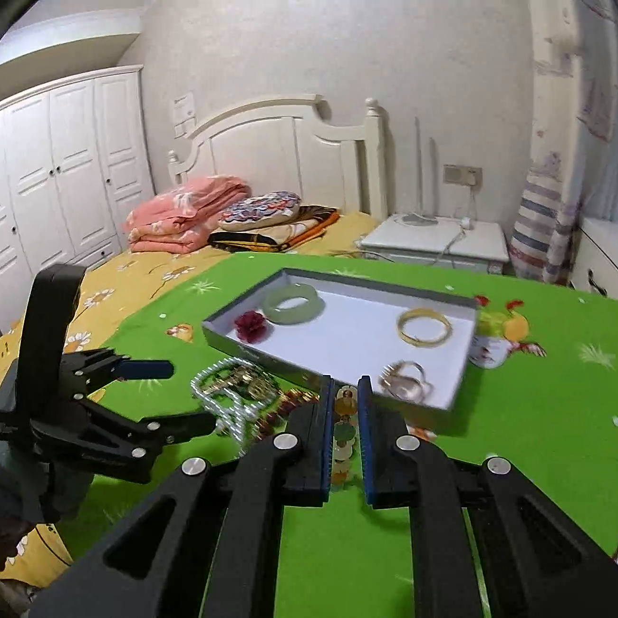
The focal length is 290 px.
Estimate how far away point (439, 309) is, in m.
0.344
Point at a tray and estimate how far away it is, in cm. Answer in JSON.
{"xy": [351, 342], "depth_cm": 32.5}
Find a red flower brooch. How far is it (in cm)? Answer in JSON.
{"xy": [250, 324], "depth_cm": 34.1}
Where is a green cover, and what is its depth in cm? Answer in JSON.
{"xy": [573, 412], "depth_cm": 20.0}
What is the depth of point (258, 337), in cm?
34.5
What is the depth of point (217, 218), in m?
1.343
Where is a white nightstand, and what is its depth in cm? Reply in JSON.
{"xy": [480, 252], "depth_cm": 89.3}
